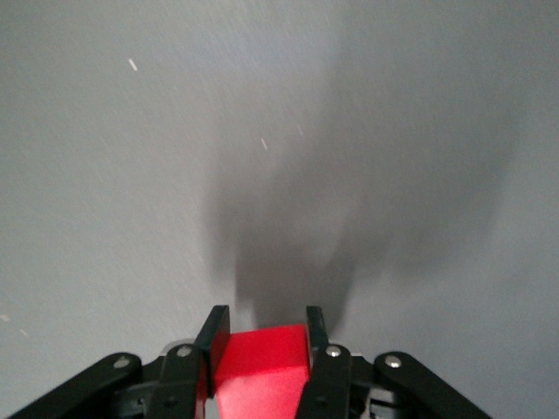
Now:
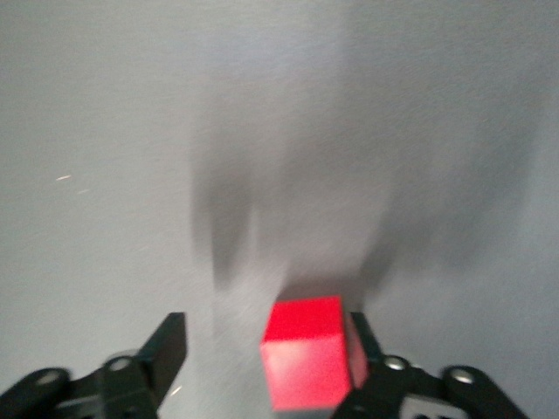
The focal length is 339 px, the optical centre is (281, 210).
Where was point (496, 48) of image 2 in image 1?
[413, 271]
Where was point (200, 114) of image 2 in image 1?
[149, 282]
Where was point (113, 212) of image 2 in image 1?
[50, 355]
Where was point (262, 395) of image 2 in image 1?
out of view
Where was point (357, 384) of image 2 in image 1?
on the gripper
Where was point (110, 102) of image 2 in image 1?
[62, 257]
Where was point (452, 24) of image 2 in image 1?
[380, 246]
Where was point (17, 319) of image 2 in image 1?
out of view
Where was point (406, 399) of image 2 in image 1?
on the gripper
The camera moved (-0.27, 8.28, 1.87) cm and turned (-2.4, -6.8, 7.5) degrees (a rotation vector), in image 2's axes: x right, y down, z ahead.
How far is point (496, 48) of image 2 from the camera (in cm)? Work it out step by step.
Same point in image 1: (413, 271)
Lens distortion: small
Without the rotation = (413, 271) rotated by (2.4, 6.8, -7.5) degrees = (467, 238)
Parallax in y = 238 - 48 = 190 px
Pixels from centre = 238 - 210 = 28 px
Depth = (focal length * move down - pixels from centre * move ahead) / parallax = (339 * 8.28 - 28 * 1.87) / 190 = (2806.92 - 52.36) / 190 = 2754.56 / 190 = 14.5 cm
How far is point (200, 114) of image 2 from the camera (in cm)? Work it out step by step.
Same point in image 1: (149, 282)
Lens distortion: small
Without the rotation = (149, 282) rotated by (2.4, 6.8, -7.5) degrees = (203, 278)
Parallax in y = 278 - 114 = 164 px
Pixels from centre = 278 - 210 = 68 px
Depth = (focal length * move down - pixels from centre * move ahead) / parallax = (339 * 8.28 - 68 * 1.87) / 164 = (2806.92 - 127.16) / 164 = 2679.76 / 164 = 16.3 cm
